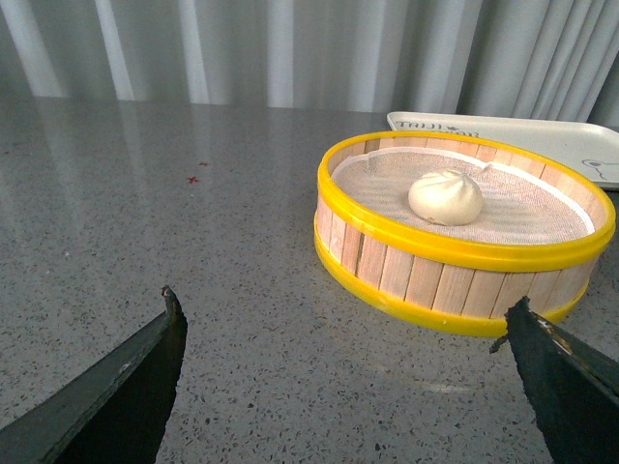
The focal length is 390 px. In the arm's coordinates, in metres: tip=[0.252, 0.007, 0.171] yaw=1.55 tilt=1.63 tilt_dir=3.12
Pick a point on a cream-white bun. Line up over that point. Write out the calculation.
Cream-white bun: pixel (446, 197)
Spot straight below the gripper: below the picture
Gap right in the picture ≈ 0.099 m
Gap up in the picture ≈ 0.200 m
Picture right, in the arm's axes = (cos(yaw), sin(yaw)) = (cos(1.55), sin(1.55)) = (0.021, 1.000)
Picture up, in the arm's axes = (-sin(yaw), cos(yaw)) = (-1.000, 0.021)
Move = gap right * picture right + gap up * picture up = 0.099 * (0.021, 1.000) + 0.200 * (-1.000, 0.021) = (-0.198, 0.103) m
Target = tip + move = (0.252, 0.007) + (-0.198, 0.103) = (0.054, 0.110) m
Length of the move = sqrt((-0.198)^2 + 0.103^2) = 0.223 m
Lined up before the move (within 0.02 m)? 0.223 >= 0.02, so no
